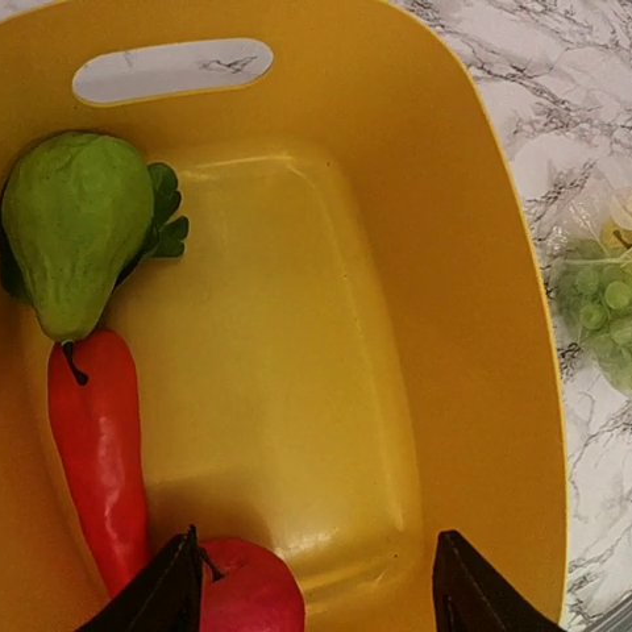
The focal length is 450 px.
After a 180-degree roll of the camera about its lens axis, is the red fruit seen at (256, 598) pictured to the left or right of the green pear-shaped fruit seen at (77, 210)?
Answer: Left
Which way should I push the green pear-shaped fruit seen at (77, 210) to get it farther from the red fruit seen at (256, 598): right or left, from the camera's view?
Answer: Left
Calling sorted(objects, key=lambda o: o.y) on pixel coordinates with y pointing down, which is last, the green pear-shaped fruit seen at (77, 210) or the red fruit seen at (256, 598)?
Answer: The red fruit
